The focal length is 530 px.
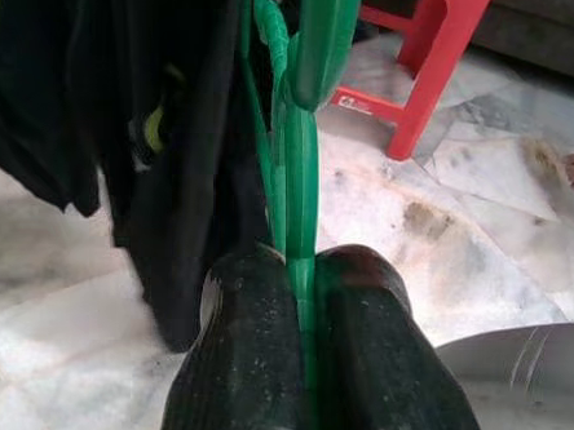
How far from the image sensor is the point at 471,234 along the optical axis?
114.5cm

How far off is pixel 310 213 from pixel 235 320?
2.6 cm

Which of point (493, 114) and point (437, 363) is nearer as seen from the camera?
point (437, 363)

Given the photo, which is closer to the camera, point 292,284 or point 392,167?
point 292,284

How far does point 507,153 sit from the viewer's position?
1.326 metres

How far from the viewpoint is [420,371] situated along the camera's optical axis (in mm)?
62

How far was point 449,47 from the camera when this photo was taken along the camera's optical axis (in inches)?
38.98

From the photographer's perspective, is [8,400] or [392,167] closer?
[8,400]

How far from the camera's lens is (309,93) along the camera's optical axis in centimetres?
7.8

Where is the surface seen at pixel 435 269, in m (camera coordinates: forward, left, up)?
(1.066, -0.298, -0.112)

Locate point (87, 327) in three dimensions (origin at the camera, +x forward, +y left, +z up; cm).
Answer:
(81.2, 31.9, -18.1)

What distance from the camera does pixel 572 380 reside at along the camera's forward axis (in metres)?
0.343

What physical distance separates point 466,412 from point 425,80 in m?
1.063

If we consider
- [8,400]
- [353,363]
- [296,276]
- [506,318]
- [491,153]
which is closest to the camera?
[353,363]

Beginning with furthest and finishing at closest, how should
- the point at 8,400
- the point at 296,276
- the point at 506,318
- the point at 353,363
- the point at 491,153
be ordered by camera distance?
the point at 491,153 → the point at 506,318 → the point at 8,400 → the point at 296,276 → the point at 353,363

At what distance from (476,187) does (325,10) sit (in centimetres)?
124.2

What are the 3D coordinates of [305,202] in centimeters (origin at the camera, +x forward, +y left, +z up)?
(8.6, -0.3, 0.2)

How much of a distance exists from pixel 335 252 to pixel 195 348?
27 millimetres

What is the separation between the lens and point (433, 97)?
107.7 cm

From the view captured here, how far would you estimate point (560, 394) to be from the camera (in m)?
0.347

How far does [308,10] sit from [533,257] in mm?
1215

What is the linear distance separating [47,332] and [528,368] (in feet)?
2.273

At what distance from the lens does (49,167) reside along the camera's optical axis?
1.882 ft
